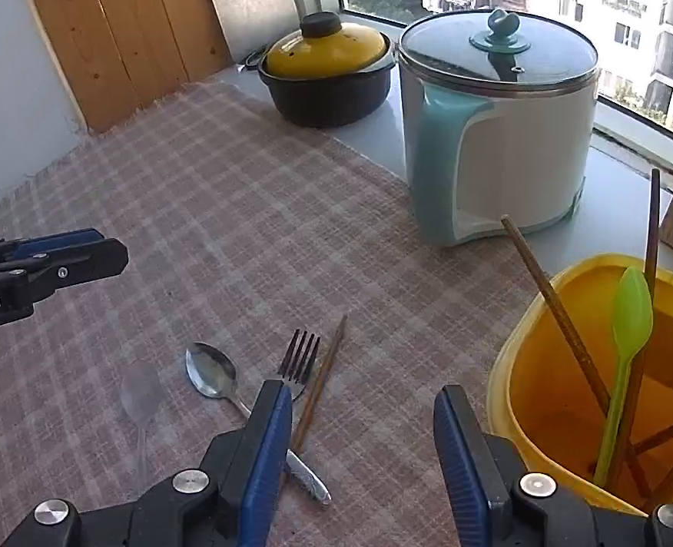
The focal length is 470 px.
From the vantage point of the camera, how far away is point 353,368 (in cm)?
33.7

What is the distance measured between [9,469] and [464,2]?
2.493ft

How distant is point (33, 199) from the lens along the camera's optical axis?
580mm

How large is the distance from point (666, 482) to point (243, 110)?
0.62m

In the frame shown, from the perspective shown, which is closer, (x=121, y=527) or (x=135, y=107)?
(x=121, y=527)

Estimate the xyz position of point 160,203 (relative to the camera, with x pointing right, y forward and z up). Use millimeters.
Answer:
(-199, 505, 78)

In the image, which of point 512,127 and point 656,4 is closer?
point 512,127

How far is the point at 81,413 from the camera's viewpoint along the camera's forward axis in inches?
13.53

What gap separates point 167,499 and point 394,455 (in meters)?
0.24

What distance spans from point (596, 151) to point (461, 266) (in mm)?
241

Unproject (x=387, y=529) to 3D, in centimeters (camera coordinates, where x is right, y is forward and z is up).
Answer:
(3.0, 25.6, -15.6)

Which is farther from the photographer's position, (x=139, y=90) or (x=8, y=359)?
(x=139, y=90)

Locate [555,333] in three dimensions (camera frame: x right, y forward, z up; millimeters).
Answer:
(102, 203, -28)

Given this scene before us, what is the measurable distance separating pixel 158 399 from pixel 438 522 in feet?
0.74

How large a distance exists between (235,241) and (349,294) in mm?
134

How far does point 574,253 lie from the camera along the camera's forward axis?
371mm

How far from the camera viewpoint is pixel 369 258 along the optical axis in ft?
1.32

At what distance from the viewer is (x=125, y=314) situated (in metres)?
0.41

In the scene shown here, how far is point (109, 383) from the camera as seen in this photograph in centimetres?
35.9

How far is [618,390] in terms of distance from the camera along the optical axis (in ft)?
0.63

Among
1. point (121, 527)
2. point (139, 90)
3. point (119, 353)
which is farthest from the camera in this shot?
point (139, 90)

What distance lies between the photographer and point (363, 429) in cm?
30.4

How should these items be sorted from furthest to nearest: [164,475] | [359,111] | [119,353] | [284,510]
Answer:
[359,111] > [119,353] > [164,475] > [284,510]
